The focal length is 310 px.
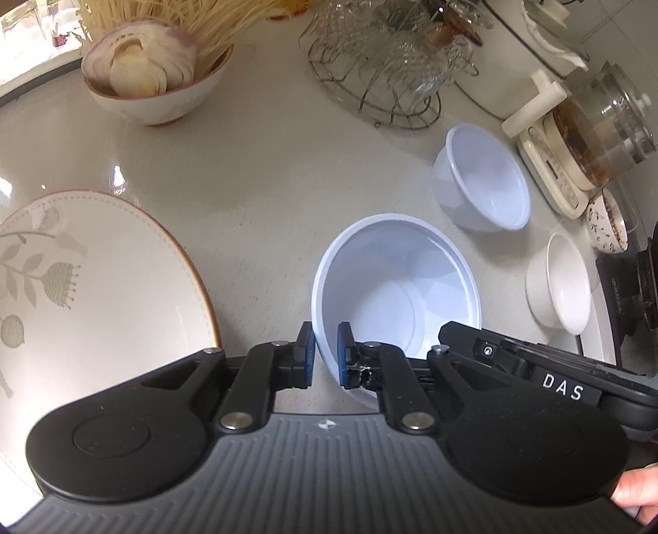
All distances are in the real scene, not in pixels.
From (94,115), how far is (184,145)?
0.10m

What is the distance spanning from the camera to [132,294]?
0.15 meters

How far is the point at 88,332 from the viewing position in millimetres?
140

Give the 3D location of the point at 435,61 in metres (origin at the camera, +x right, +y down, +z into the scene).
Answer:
(0.093, -0.172, 0.219)

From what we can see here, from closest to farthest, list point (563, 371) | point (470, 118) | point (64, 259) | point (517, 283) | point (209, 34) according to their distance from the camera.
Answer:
point (563, 371), point (64, 259), point (209, 34), point (517, 283), point (470, 118)

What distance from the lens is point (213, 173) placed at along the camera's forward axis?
219mm

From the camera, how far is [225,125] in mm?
233

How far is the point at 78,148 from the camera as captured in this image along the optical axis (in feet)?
0.60

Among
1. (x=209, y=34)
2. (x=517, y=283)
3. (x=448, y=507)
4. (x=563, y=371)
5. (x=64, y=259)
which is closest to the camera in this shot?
(x=448, y=507)

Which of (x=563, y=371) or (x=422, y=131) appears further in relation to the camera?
(x=422, y=131)

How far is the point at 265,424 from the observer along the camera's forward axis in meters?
0.06

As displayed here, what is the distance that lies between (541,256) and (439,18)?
25.5 centimetres

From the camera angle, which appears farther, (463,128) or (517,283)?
(517,283)

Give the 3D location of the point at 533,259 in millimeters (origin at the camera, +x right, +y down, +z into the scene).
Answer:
(233, 2, 297)

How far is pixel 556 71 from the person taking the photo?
0.27 m

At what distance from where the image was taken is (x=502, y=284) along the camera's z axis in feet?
0.95

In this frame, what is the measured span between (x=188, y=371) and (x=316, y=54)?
0.33 meters

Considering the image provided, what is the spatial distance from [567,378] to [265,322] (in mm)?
180

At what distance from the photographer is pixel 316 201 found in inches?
9.50

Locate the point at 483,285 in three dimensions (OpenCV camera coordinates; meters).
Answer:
(0.153, 0.027, 0.279)

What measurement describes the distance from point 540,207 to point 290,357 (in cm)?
42.2

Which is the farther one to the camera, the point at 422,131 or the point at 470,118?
the point at 470,118

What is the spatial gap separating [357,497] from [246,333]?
168 millimetres
